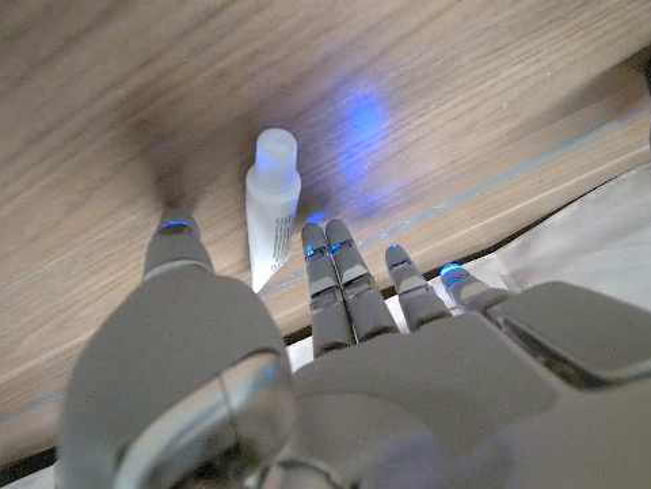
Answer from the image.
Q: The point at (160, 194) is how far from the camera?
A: 5.1 inches
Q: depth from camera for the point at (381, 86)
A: 5.2 inches
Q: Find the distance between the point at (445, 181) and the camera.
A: 8.9 inches
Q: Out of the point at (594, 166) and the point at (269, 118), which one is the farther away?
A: the point at (594, 166)
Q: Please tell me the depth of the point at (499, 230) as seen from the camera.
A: 15.8 inches
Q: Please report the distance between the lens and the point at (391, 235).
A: 10.8 inches
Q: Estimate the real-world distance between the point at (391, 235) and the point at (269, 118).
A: 7.0 inches
